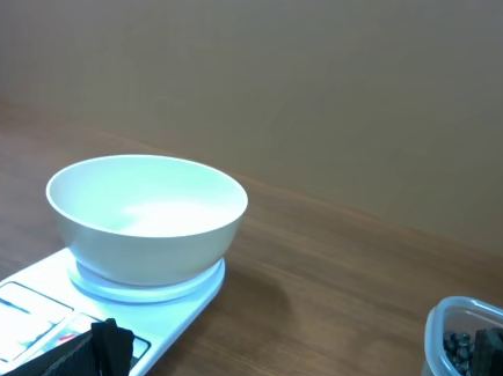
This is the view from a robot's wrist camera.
Is it false that the bowl at [150, 208] sits right of the photo's centre? Format: JSON Answer: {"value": "yes"}
With pixel columns counted from the left edge, is the bowl at [150, 208]'s column minus the centre column positive or negative? Format: JSON Answer: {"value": "negative"}
